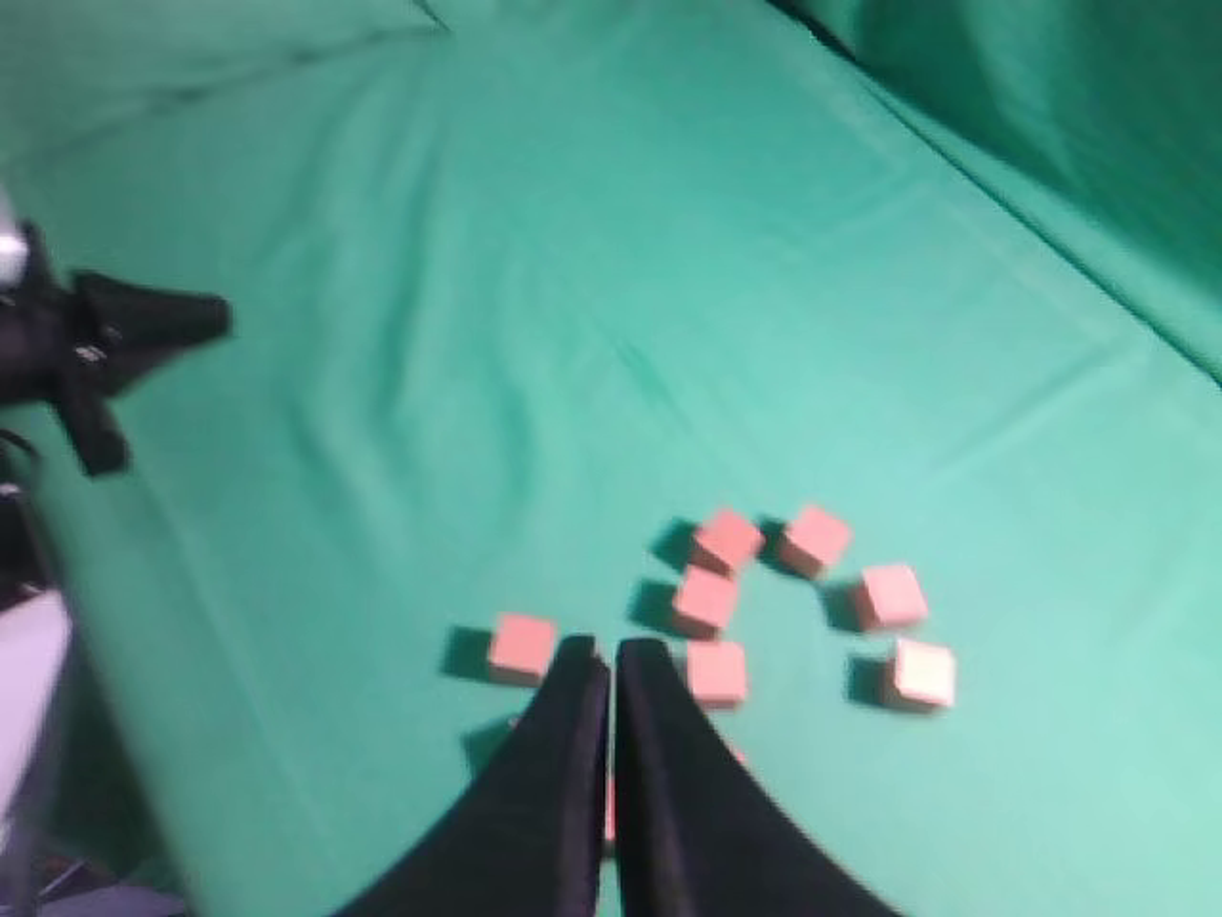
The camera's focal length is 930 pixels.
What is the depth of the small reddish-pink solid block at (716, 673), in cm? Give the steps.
Actual size ≈ 3.5 cm
Edge pixels: (714, 640), (719, 707)
Size in the image = √((719 - 714)² + (707 - 640)²) = 67 px
Depth = focal length × actual size / size in the image = 930 × 3.5 / 67 = 48.6 cm
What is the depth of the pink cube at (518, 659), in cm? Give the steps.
Actual size ≈ 3.6 cm
Edge pixels: (513, 682), (529, 617)
Size in the image = √((529 - 513)² + (682 - 617)²) = 67 px
Depth = focal length × actual size / size in the image = 930 × 3.6 / 67 = 50.0 cm
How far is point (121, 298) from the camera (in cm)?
46.5
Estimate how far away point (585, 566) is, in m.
0.577
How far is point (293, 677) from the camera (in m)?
0.529
